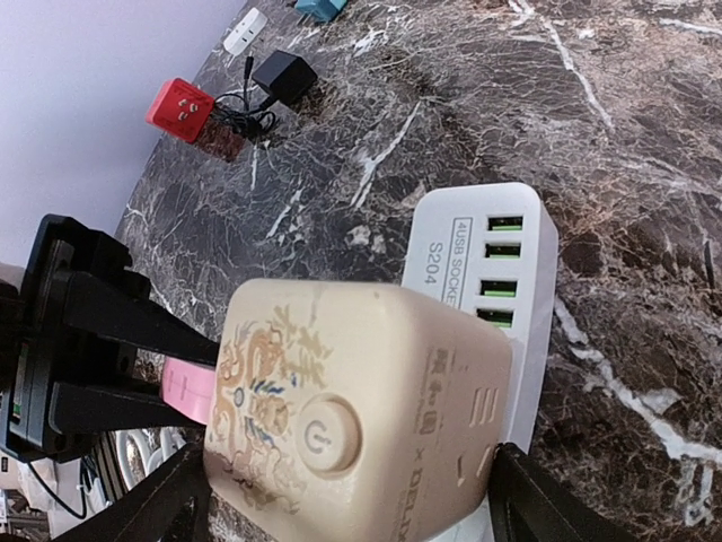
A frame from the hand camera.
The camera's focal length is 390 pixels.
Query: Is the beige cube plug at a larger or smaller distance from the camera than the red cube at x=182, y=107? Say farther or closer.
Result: Closer
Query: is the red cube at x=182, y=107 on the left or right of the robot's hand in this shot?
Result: Left
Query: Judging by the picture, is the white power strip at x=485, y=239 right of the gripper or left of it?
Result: Right
